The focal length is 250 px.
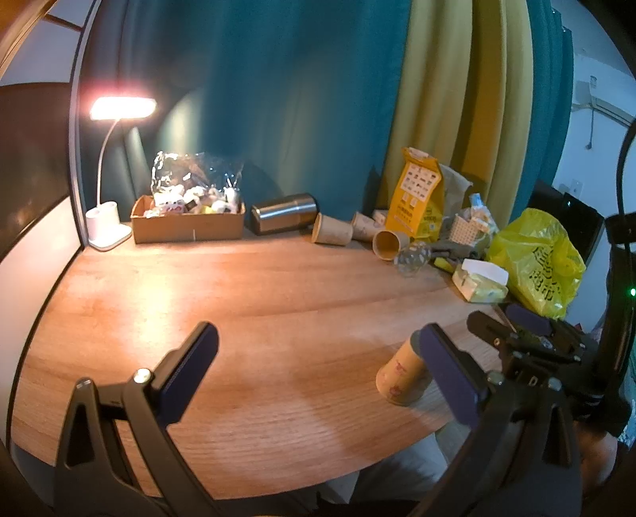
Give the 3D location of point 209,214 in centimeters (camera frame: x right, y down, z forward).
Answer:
(-21.8, -9.0, 46.0)

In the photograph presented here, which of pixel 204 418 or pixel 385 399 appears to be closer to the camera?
pixel 204 418

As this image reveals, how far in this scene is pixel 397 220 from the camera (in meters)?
0.665

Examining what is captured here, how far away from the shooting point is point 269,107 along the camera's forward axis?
492mm

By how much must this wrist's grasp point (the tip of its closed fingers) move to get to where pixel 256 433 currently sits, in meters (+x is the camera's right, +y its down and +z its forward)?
(-0.061, 0.143, 0.068)

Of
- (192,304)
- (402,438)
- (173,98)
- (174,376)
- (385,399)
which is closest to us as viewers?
(174,376)

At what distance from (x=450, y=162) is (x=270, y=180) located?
619 millimetres

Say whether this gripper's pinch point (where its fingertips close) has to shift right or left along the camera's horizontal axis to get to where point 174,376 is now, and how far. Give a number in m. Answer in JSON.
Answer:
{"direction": "left", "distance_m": 0.046}

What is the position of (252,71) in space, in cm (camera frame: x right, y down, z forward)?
(-14.3, -42.1, 41.8)

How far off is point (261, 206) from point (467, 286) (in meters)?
0.493

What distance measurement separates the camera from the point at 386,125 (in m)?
0.624

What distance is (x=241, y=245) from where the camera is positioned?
0.505 meters

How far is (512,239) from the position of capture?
0.472 meters

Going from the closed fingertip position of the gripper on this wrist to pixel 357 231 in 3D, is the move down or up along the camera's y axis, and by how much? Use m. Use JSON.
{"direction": "up", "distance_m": 0.101}

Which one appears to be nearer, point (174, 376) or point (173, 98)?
point (174, 376)

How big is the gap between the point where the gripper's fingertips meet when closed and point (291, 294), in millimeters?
276

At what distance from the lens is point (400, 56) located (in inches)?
19.36

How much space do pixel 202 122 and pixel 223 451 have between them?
0.586 m

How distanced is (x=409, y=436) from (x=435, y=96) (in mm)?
807

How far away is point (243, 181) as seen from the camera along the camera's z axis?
58.2cm

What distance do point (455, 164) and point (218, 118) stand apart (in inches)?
30.62

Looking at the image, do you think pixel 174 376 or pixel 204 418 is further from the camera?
pixel 204 418

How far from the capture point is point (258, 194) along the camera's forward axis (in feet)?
2.041

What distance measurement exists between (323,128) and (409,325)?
50.2 centimetres

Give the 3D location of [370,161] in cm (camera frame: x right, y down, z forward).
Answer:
(16.2, -29.0, 67.9)

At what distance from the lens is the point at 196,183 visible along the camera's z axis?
474 millimetres

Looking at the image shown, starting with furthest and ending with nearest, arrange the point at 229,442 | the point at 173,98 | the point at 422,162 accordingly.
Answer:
the point at 422,162 → the point at 173,98 → the point at 229,442
